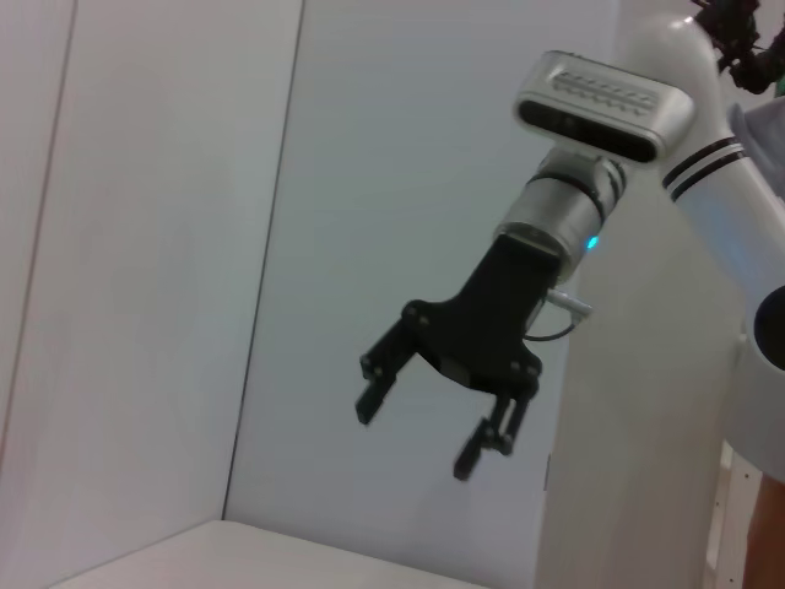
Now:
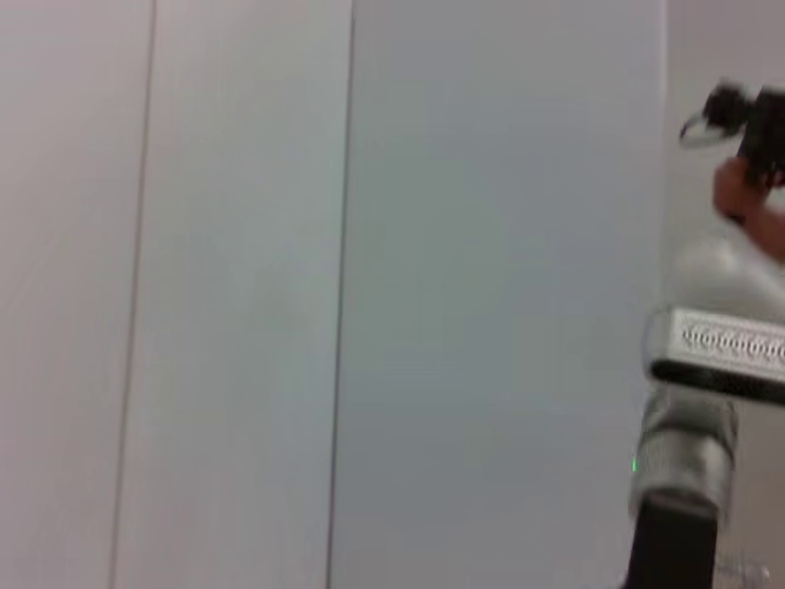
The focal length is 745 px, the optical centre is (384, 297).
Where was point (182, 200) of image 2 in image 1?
[114, 66]
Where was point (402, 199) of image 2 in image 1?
[348, 112]
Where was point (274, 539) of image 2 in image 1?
[175, 423]
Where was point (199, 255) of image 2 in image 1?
[126, 127]
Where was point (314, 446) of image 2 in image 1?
[228, 342]
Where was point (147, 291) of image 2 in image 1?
[67, 151]
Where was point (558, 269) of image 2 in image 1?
[489, 202]
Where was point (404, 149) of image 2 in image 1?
[356, 61]
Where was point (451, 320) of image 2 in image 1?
[380, 239]
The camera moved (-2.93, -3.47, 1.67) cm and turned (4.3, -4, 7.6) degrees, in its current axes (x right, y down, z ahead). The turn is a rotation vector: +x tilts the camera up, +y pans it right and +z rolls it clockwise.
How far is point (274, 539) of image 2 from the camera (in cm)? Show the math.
In image 1: (175, 423)
Lens distortion: small
Without the rotation = (175, 423) rotated by (-4.3, 4, -7.6) degrees = (249, 502)
Shift in y = 502 − 539 = -37 px
Pixels from centre = 502 − 297 = 205 px
Depth = (focal length × move down − pixels from centre × move ahead) ÷ shift = (745 × (-3.47) − 205 × 1.67) ÷ (-37) = (-2585.15 − 342.35) ÷ (-37) = -2927.5 ÷ (-37) = 79.1 cm
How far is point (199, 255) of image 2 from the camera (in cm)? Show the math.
In image 1: (126, 127)
Lens distortion: small
Without the rotation = (126, 127) rotated by (-4.3, 4, -7.6) degrees = (170, 219)
Shift in y = 219 − 255 = -36 px
Pixels from centre = 219 − 297 = -78 px
Depth = (focal length × move down − pixels from centre × move ahead) ÷ shift = (745 × (-3.47) − (-78) × 1.67) ÷ (-36) = (-2585.15 − (-130.26)) ÷ (-36) = -2454.89 ÷ (-36) = 68.2 cm
